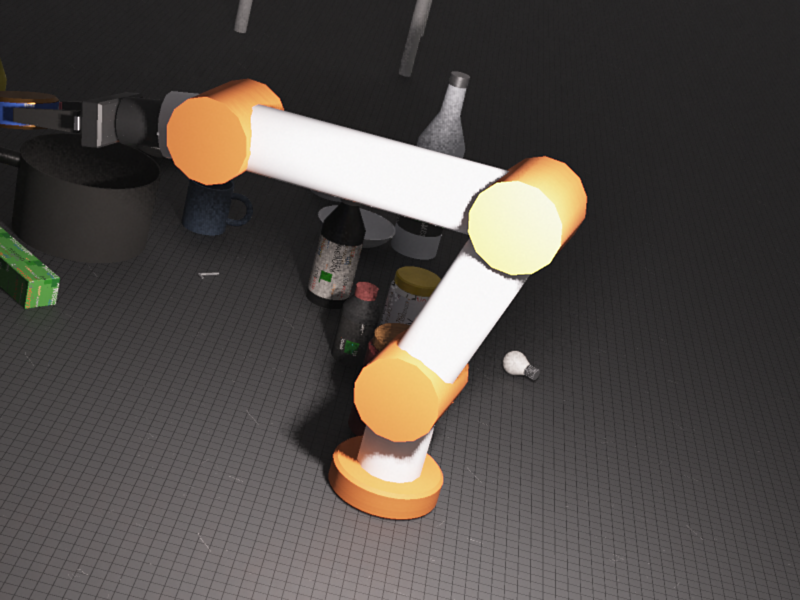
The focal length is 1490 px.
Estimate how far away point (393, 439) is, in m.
1.656
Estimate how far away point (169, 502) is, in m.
1.616
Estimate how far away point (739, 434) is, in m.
2.107
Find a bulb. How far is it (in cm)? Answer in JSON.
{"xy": [519, 365], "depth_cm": 208.1}
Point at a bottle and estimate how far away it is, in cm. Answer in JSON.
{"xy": [356, 325], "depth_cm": 198.2}
